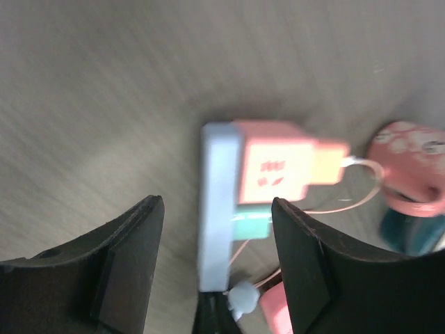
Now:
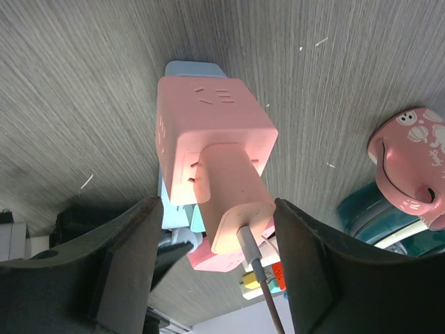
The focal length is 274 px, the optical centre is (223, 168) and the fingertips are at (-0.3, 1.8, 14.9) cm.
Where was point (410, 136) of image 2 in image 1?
[393, 150]
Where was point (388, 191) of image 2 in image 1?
[400, 204]
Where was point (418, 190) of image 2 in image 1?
[423, 192]
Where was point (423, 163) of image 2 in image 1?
[416, 168]
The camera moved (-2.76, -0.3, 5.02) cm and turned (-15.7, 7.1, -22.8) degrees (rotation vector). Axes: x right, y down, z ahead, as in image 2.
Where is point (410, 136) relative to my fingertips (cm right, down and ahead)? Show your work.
In image 1: (393, 150)
Lens distortion: small
With the camera's turn undone = (393, 150) rotated by (15.7, -7.1, 22.8) degrees = (361, 137)
Shift in x = 361 - 410 = -49 px
Pixels from centre = 361 - 223 = 138 px
Depth = (focal length * move right - pixels from centre * move ahead) / shift = (274 * (-2.76) - 138 * 5.02) / (-49) = (-756.24 - 692.76) / (-49) = -1449 / (-49) = 29.6 cm
Right of the camera ≈ 20.5 cm
Down from the camera ≈ -3.5 cm
From the fingertips = (right, down, depth) - fingertips = (20.5, -3.5, 29.6) - (-0.3, 1.8, 14.9) = (20.8, -5.3, 14.7) cm
Between the fingers? no
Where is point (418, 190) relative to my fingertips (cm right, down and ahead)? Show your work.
In image 1: (423, 192)
Lens distortion: small
With the camera's turn undone = (423, 192) rotated by (15.7, -7.1, 22.8) degrees = (364, 182)
Shift in x = 364 - 418 = -54 px
Pixels from centre = 364 - 223 = 141 px
Depth = (focal length * move right - pixels from centre * move ahead) / shift = (274 * (-2.76) - 141 * 5.02) / (-54) = (-756.24 - 707.82) / (-54) = -1464.06 / (-54) = 27.1 cm
Right of the camera ≈ 19.6 cm
Down from the camera ≈ 2.2 cm
From the fingertips = (right, down, depth) - fingertips = (19.6, 2.2, 27.1) - (-0.3, 1.8, 14.9) = (19.9, 0.4, 12.2) cm
Between the fingers? no
